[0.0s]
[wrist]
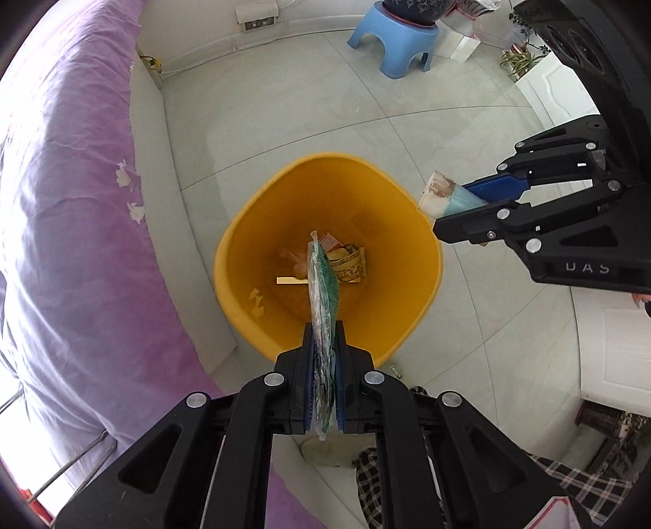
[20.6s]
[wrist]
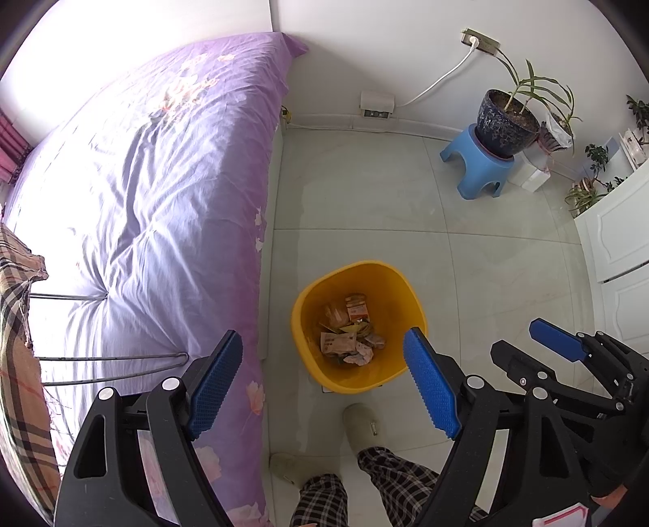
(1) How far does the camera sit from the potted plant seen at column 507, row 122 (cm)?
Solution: 55.0 cm
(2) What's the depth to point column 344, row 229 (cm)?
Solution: 87.4 cm
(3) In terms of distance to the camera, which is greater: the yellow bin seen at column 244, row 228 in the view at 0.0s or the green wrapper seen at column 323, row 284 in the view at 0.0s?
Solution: The yellow bin
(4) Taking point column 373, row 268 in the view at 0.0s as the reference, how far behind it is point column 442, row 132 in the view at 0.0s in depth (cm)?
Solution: 26.3 cm
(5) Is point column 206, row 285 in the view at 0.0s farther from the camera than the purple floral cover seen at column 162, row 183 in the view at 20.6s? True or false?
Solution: True
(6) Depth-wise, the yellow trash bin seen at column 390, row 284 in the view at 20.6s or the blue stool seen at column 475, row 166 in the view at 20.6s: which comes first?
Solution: The yellow trash bin
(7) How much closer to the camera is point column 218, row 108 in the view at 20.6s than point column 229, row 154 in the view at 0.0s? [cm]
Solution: 19.4 cm
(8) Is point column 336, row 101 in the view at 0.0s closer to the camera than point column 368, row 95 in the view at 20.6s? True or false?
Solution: True
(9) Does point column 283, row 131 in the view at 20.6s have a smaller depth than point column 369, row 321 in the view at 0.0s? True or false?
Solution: False
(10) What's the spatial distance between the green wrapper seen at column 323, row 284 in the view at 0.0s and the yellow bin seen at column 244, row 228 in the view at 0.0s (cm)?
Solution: 17.1 cm
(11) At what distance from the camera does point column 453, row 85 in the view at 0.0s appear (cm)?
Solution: 72.7 cm
